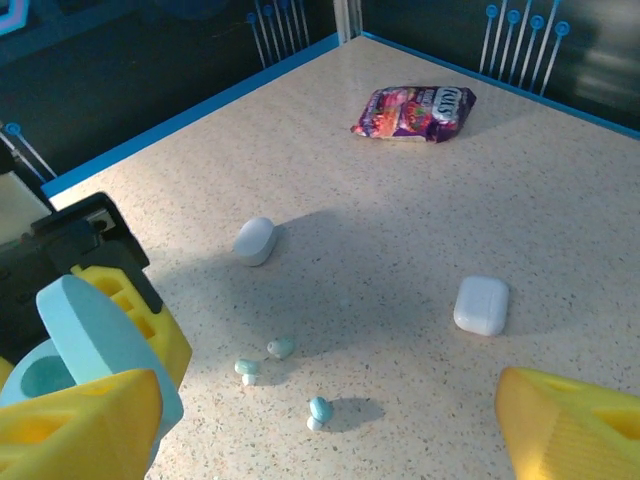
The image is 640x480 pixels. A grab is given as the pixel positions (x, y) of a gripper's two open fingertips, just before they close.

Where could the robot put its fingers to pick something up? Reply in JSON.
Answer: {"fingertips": [[274, 337], [294, 363]]}

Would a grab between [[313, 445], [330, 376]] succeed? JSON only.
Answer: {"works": false, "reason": "slips"}

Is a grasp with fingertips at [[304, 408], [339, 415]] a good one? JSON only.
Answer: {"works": true}

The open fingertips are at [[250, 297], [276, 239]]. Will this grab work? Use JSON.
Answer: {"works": false, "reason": "finger_hits_object"}

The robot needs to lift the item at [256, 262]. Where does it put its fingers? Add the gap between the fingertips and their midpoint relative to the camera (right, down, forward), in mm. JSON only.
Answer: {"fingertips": [[227, 244], [291, 246]], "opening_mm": 81, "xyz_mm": [-74, 2, 464]}

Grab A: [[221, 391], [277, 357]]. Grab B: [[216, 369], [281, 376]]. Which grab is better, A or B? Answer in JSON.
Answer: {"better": "B", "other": "slips"}

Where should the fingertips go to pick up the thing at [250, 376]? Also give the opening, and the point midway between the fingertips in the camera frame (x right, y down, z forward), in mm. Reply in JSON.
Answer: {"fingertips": [[229, 373], [267, 371]], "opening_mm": 38, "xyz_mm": [-69, 121, 369]}

